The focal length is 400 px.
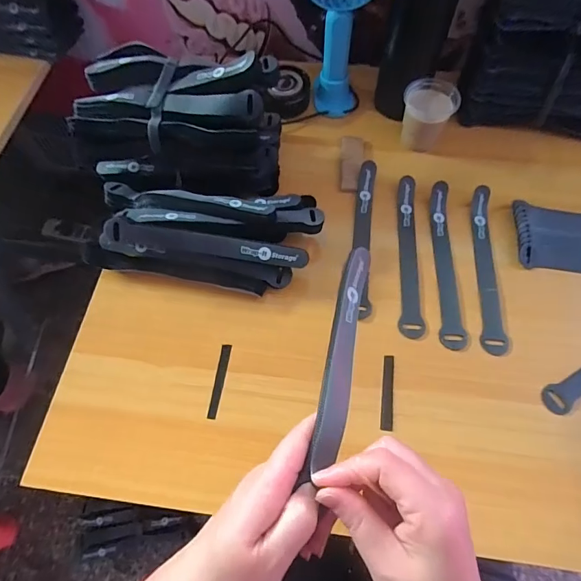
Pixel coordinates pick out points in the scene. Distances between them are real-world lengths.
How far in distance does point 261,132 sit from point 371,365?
0.980 feet

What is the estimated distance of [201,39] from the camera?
2.182 feet

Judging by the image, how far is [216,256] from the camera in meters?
0.419

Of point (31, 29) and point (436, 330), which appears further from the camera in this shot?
point (31, 29)

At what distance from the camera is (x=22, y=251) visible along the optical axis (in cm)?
102.9

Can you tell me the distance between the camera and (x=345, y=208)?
49.1 centimetres

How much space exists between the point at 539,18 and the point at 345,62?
0.228 meters

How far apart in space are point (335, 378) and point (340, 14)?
464 millimetres

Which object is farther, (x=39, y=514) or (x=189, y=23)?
(x=39, y=514)

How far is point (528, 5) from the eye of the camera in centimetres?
46.1

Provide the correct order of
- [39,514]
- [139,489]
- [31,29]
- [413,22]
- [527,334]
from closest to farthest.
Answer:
[139,489] < [527,334] < [413,22] < [31,29] < [39,514]

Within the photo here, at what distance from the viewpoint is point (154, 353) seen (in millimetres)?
401

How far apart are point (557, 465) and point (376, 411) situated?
0.526ft

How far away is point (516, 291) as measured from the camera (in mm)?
432

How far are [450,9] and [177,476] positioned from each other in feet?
1.895

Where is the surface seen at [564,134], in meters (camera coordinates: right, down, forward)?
(0.381, -0.216, 0.556)

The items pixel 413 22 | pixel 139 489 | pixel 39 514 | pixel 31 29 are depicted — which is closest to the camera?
pixel 139 489

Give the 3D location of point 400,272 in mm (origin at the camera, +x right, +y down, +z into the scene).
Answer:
(121, -19, 441)

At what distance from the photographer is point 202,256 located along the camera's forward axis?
1.381ft

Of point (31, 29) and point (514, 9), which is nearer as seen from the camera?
point (514, 9)

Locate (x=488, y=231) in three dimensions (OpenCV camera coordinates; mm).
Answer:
(233, -69, 470)

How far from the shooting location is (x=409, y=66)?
0.494 m

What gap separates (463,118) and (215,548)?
58.9 cm
